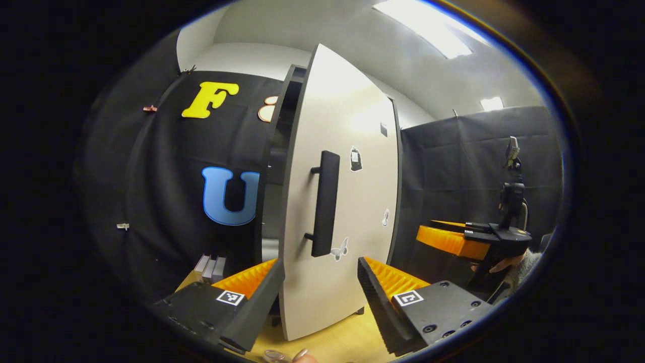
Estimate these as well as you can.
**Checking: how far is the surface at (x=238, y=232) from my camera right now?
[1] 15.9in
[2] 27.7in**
2

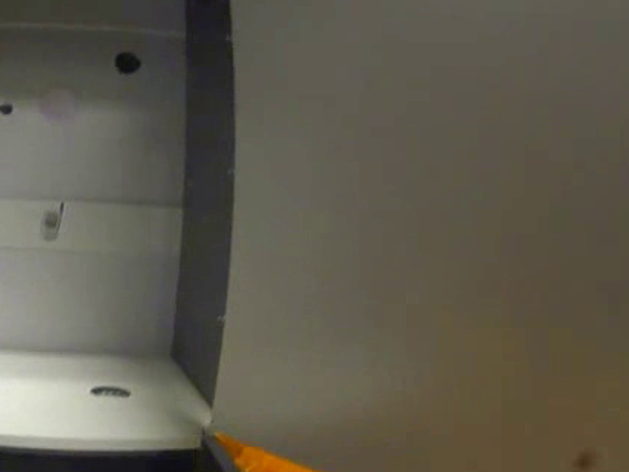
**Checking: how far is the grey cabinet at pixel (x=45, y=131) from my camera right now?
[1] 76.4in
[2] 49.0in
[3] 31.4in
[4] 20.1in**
4

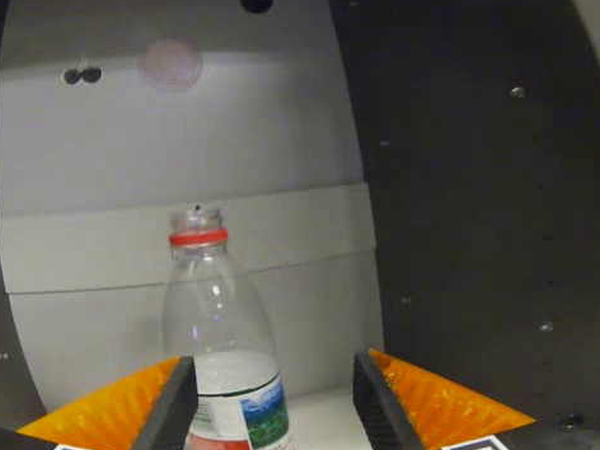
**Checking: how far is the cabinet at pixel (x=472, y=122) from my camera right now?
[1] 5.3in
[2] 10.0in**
2

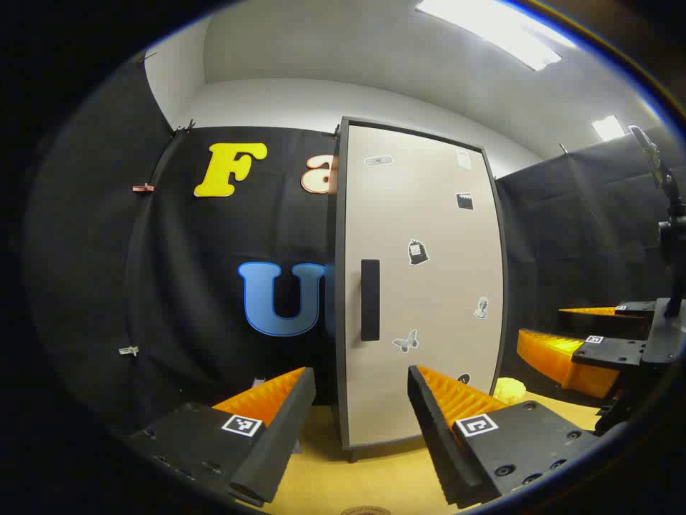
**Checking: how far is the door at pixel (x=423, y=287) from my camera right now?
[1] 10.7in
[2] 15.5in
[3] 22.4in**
2

